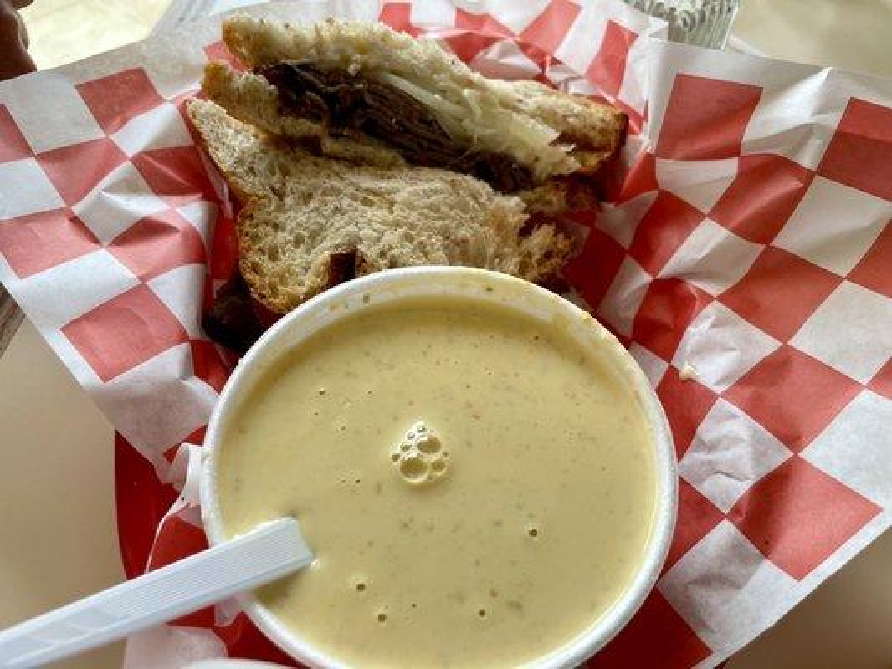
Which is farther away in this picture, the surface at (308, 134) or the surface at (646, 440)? surface at (308, 134)
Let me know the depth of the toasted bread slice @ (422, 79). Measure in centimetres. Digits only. 43.5
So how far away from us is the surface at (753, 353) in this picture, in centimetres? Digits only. 40.1
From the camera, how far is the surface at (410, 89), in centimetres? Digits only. 43.3
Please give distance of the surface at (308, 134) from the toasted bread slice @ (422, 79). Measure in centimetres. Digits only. 3.7
